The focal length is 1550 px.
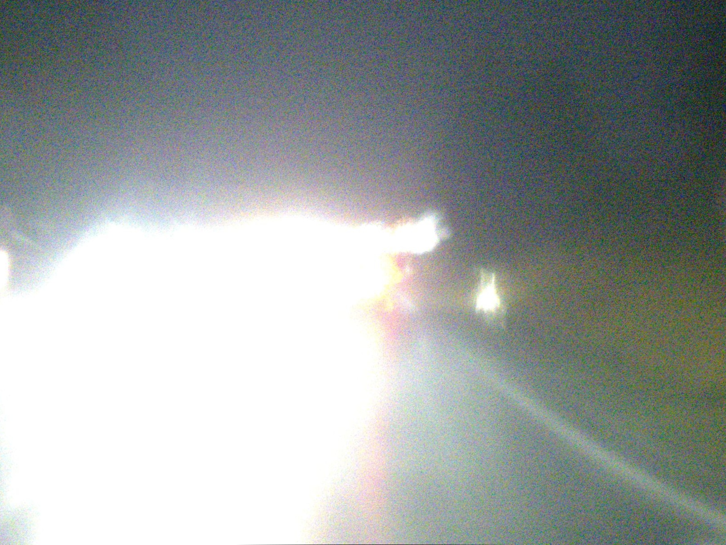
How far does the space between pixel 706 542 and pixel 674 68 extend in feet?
21.4

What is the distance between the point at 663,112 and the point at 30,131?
81.0 ft

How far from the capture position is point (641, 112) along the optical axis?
1375cm

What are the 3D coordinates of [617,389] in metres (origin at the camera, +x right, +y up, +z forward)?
(2.79, -1.28, 17.10)

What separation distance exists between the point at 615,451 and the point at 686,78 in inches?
140

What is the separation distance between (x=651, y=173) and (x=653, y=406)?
2937mm

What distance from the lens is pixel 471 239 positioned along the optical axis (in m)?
77.1

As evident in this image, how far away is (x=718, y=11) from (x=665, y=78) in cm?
75

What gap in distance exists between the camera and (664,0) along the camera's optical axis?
13.6m

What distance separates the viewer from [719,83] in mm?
13717

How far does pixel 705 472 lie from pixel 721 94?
3735mm

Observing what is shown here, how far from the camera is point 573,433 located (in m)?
13.8

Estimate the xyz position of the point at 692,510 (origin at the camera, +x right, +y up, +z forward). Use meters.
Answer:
(2.00, -1.43, 9.44)

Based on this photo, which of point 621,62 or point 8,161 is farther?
point 8,161

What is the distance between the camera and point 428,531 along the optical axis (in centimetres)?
858

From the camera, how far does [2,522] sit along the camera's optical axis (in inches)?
352

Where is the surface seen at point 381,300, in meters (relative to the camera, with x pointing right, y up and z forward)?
(0.37, -0.57, 31.72)

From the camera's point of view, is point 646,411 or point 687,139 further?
point 646,411

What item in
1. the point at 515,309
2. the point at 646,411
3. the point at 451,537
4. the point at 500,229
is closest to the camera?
the point at 451,537

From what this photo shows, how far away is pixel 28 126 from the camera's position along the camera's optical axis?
3594 centimetres

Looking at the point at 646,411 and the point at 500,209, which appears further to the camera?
the point at 500,209

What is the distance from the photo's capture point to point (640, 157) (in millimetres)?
13876

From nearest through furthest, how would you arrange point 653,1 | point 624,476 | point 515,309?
point 624,476
point 653,1
point 515,309
